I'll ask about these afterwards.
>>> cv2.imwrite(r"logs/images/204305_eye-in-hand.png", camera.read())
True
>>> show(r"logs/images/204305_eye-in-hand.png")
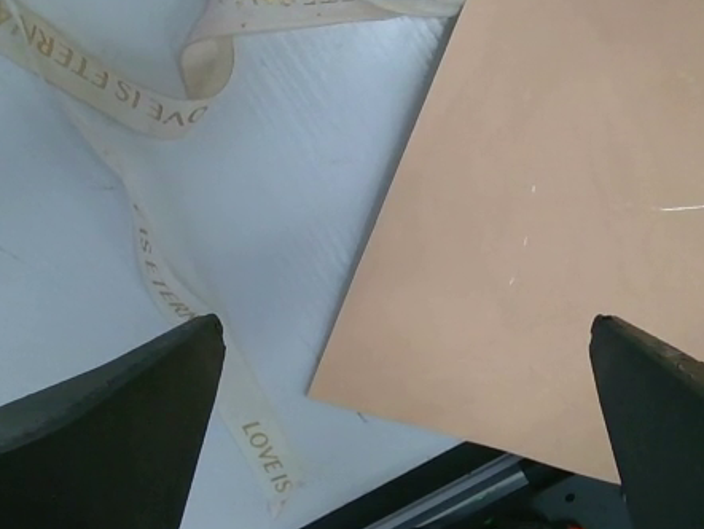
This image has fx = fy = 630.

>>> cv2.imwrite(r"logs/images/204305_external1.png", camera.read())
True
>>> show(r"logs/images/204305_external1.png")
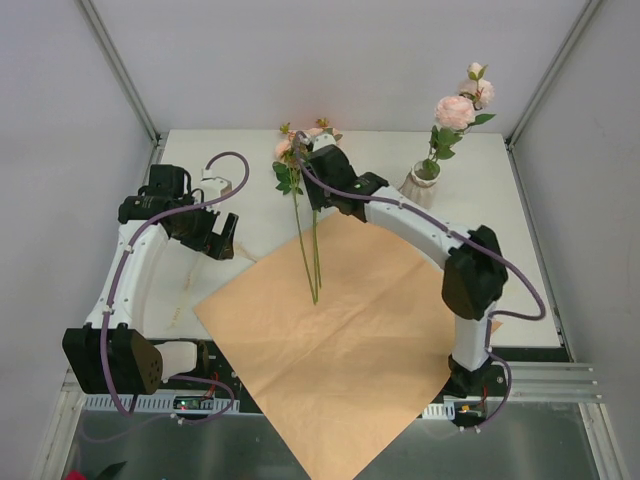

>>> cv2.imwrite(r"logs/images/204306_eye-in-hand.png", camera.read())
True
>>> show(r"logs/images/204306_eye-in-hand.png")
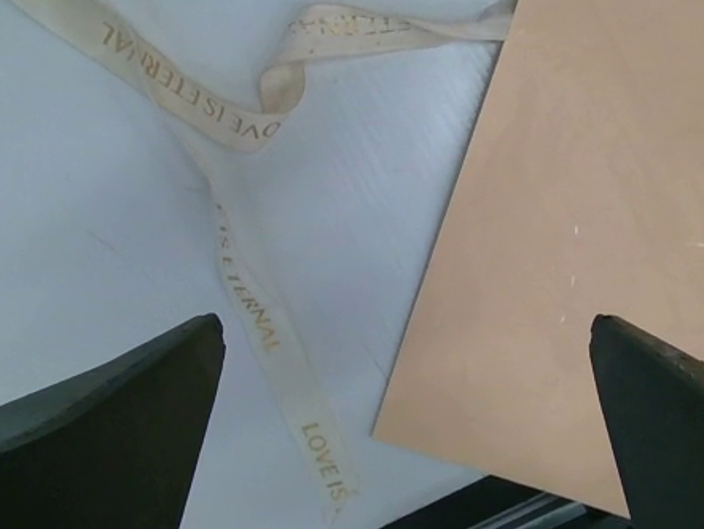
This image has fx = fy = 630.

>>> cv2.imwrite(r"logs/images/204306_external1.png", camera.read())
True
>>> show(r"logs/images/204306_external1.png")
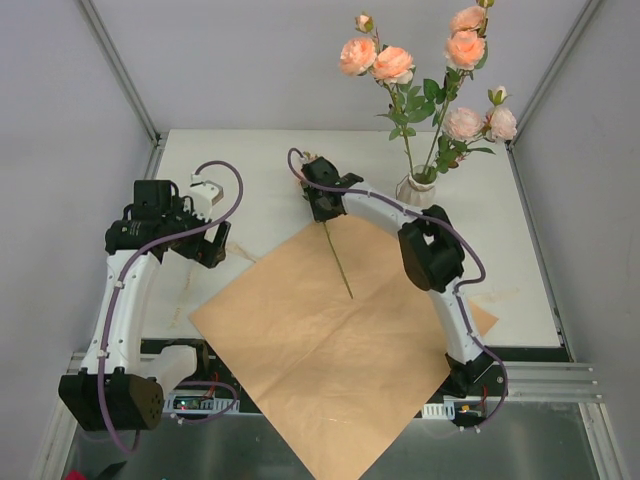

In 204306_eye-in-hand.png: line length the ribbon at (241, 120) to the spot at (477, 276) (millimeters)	139
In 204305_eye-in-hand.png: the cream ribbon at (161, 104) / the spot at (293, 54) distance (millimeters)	59
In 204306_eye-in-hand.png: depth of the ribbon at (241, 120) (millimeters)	298
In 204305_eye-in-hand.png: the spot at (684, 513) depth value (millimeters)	94
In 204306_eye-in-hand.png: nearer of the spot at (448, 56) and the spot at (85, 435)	spot at (85, 435)
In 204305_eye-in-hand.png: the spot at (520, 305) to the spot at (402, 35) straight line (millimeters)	148
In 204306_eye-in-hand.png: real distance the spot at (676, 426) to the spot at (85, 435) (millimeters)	90
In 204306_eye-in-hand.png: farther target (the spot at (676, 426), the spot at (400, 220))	spot at (400, 220)
